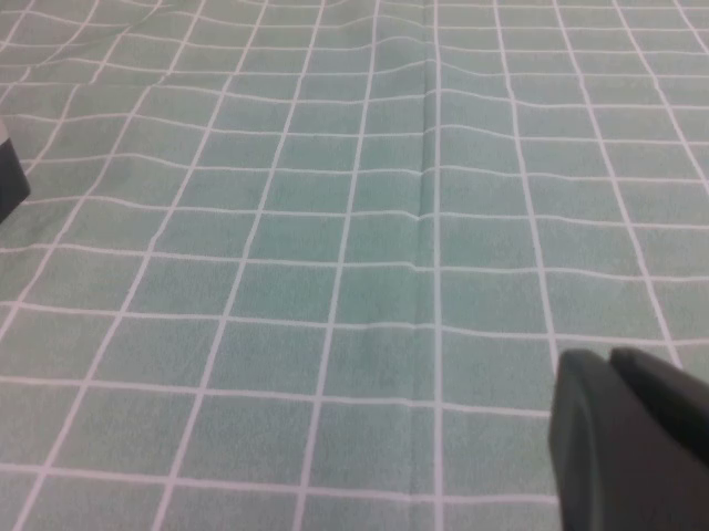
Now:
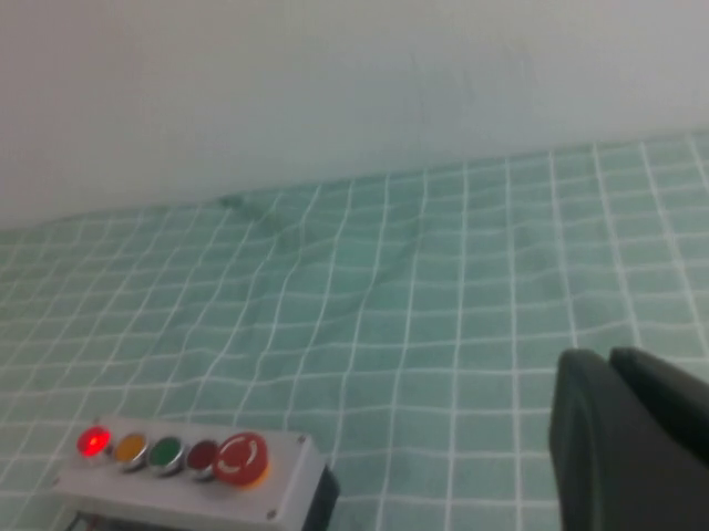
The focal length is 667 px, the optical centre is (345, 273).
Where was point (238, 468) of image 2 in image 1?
out of view
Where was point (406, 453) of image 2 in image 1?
[132, 160]
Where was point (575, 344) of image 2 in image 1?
[372, 83]
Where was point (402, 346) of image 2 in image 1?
[165, 72]
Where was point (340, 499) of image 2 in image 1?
[26, 202]
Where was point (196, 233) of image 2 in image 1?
out of view
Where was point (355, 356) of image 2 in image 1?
[101, 73]
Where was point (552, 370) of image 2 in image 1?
[339, 102]
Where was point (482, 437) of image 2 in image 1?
[236, 153]
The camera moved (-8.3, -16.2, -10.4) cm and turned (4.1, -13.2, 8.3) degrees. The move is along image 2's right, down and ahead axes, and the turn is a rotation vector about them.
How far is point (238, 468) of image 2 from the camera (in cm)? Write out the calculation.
In image 1: out of view, so can't triangulate
Depth ≈ 44.1 cm
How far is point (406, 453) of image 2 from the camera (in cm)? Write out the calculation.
In image 1: (132, 160)
Lens distortion: small
With the camera's turn undone = (132, 160) rotated by (-4.1, 13.2, -8.3) degrees = (283, 232)
Shift in y = 232 - 453 = -221 px
Pixels from centre = 232 - 273 = -41 px
Depth = (focal length * move down - pixels from centre * move ahead) / shift = (667 * (-16.2) - (-41) * (-10.4)) / (-221) = (-10805.4 - 426.4) / (-221) = -11231.8 / (-221) = 50.8 cm
